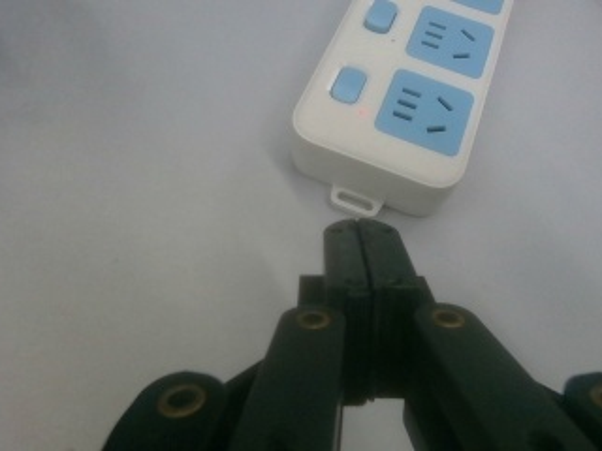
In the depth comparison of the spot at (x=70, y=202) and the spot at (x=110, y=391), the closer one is the spot at (x=110, y=391).
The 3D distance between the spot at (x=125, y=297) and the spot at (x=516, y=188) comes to 6.9 inches.
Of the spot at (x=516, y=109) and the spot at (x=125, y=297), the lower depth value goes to the spot at (x=125, y=297).
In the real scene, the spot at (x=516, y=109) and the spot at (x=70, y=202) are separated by 8.4 inches, point to point.
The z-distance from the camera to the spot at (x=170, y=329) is 6.2 inches.
